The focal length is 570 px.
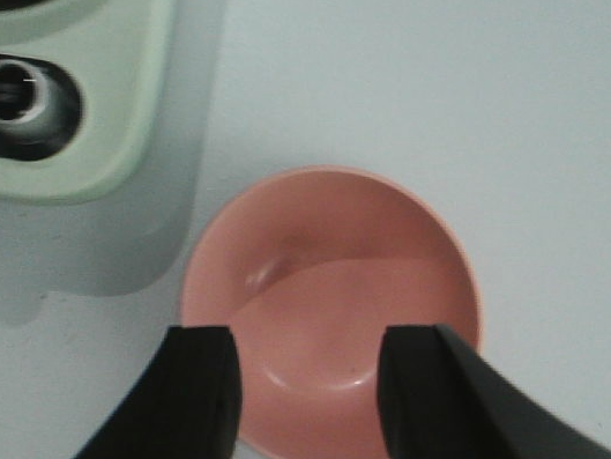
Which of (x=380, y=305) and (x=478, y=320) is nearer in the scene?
(x=478, y=320)

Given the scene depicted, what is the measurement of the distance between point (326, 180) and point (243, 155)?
75 millimetres

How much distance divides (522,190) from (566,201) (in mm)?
25

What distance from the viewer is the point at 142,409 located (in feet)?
0.286

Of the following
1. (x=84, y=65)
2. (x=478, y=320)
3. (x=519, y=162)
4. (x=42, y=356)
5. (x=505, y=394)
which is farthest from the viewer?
(x=519, y=162)

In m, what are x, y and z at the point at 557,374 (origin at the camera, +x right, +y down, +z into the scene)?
(0.133, 0.076, 0.307)

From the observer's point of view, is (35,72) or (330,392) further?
(330,392)

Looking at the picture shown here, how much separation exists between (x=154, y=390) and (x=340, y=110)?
10.49 inches

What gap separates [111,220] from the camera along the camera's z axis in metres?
0.321

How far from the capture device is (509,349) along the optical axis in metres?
0.309

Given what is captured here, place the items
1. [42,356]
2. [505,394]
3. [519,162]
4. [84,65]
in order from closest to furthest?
[505,394]
[84,65]
[42,356]
[519,162]

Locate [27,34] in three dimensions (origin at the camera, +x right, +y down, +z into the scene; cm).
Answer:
(-13.7, -9.6, 27.9)

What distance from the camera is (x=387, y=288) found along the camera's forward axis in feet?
0.966

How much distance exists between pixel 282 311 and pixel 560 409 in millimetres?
153

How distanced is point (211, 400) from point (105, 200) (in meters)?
0.259

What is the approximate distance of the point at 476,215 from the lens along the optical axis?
0.324 meters

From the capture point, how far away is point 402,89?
0.339 meters

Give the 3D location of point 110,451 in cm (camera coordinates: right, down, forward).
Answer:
(-2.7, 3.0, 7.9)

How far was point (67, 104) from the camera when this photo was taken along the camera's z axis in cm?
26.9

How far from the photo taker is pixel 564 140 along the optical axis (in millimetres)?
334

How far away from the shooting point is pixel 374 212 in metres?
0.283

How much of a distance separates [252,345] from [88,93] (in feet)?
0.489

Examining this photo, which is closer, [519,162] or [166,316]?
[166,316]
